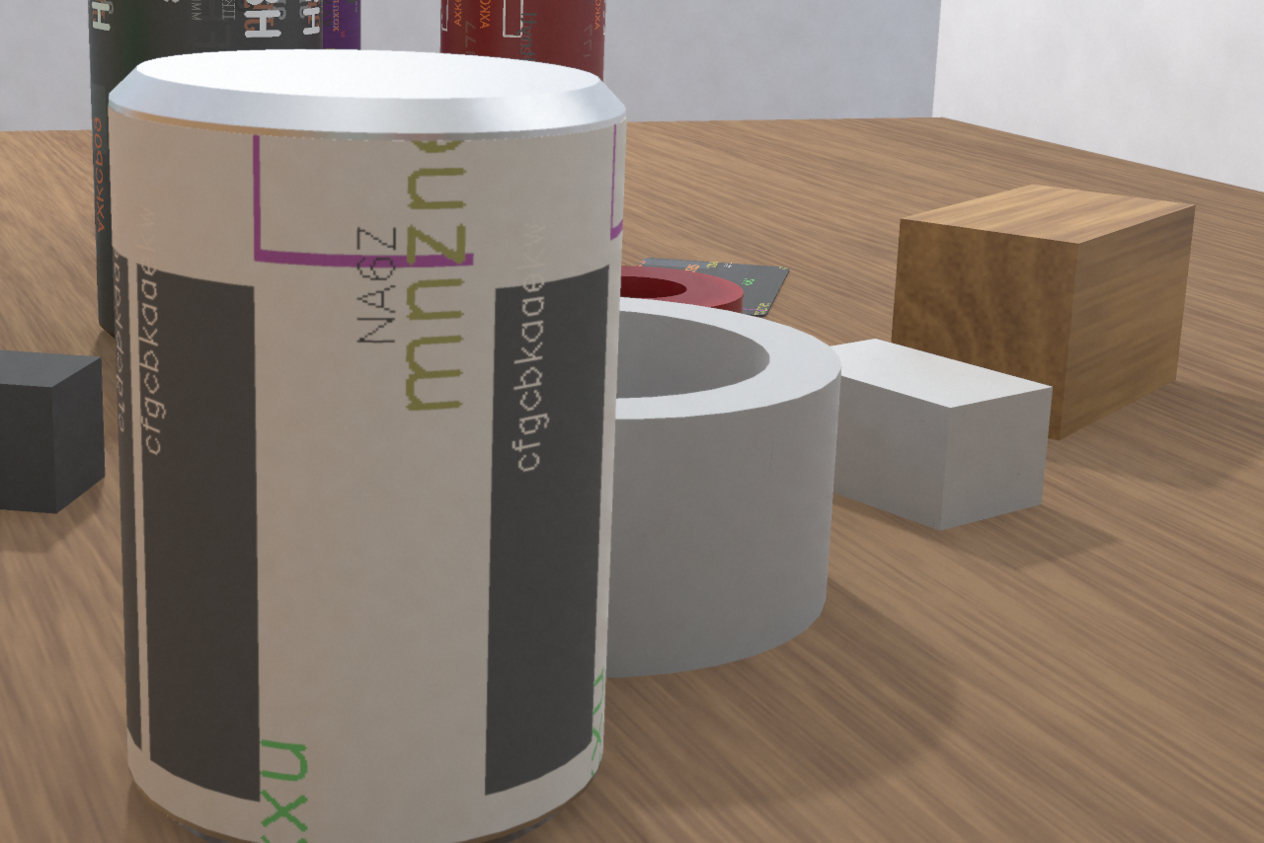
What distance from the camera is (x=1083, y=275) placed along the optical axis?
0.518 m

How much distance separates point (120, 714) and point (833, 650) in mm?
130

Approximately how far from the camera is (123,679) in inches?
13.83

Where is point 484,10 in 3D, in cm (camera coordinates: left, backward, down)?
(4.6, -62.7, -12.8)

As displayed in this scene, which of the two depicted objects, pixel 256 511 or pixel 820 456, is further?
pixel 820 456

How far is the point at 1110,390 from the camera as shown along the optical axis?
55.0cm

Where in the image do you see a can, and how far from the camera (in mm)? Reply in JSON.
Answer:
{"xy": [365, 438], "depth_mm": 267}

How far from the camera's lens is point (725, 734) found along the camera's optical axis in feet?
1.111

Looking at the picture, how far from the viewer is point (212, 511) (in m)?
0.274

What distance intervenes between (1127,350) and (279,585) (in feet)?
1.115

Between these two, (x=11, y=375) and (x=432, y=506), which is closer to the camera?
(x=432, y=506)

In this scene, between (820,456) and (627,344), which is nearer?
(820,456)

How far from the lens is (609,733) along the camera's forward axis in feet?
1.106

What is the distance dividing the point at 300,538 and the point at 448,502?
0.020 metres

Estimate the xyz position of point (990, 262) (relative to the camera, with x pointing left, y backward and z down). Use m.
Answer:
(-0.094, -0.526, -0.042)

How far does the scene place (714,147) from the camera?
1.054 m

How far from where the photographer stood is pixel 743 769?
32.6 centimetres

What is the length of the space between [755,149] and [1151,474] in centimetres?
57.9
